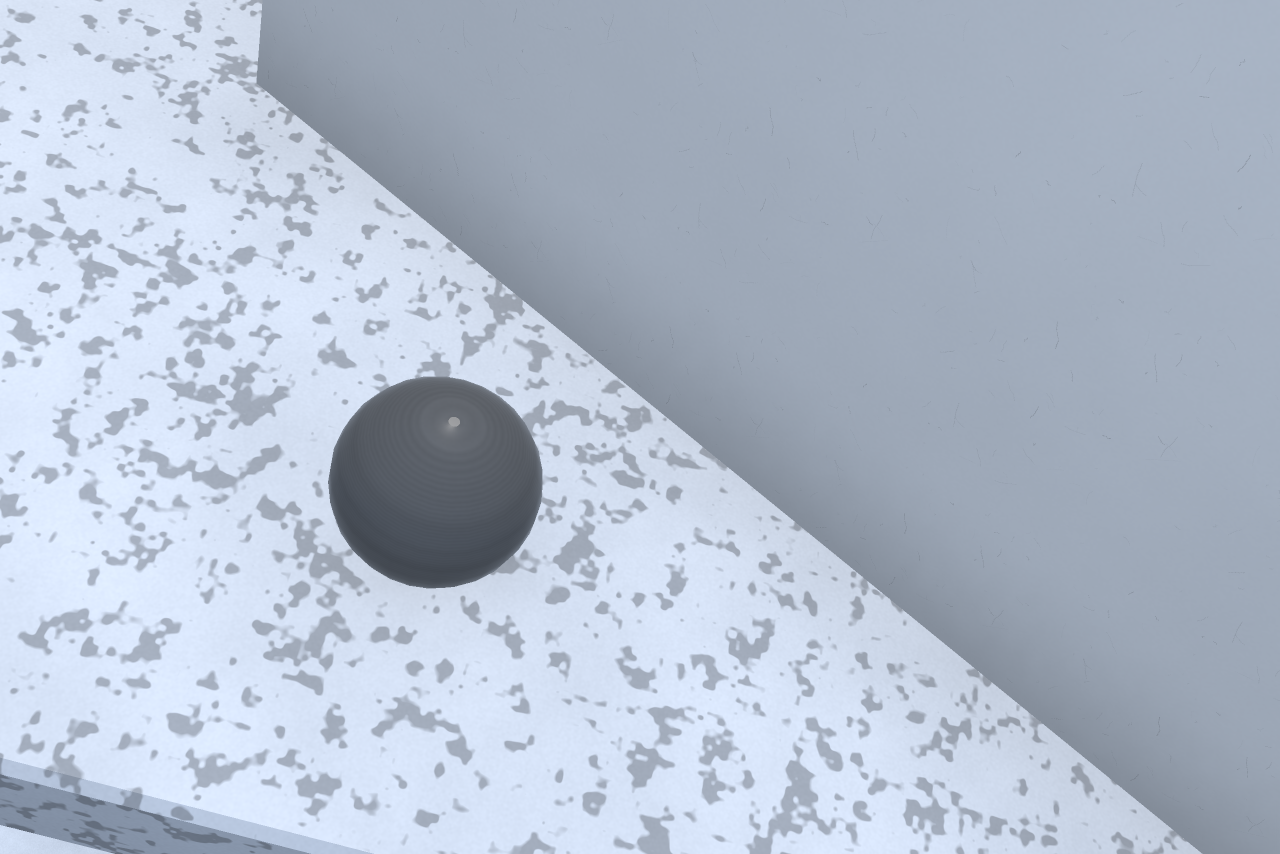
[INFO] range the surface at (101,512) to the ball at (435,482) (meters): 0.069
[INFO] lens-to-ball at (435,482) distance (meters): 0.247
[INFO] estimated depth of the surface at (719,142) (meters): 0.262
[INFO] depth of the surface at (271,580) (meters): 0.268
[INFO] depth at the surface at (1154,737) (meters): 0.279
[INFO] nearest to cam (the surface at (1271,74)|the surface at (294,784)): surface at (1271,74)
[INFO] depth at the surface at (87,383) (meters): 0.282
